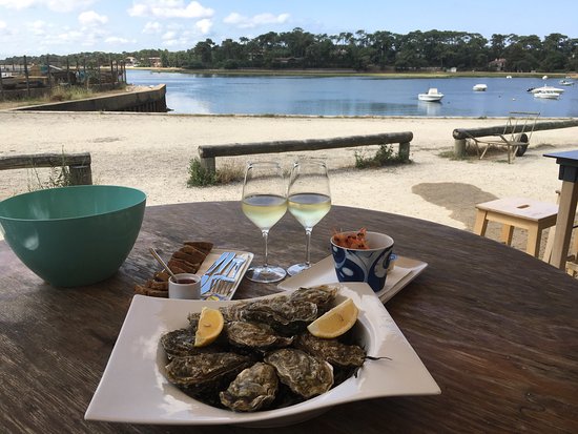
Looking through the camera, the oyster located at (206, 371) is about 0.816m away.
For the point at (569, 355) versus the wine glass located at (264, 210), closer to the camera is the point at (569, 355).
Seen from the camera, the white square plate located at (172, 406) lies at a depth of 0.788m.
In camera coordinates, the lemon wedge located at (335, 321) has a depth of 0.902m.
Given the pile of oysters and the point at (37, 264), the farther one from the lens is the point at (37, 264).
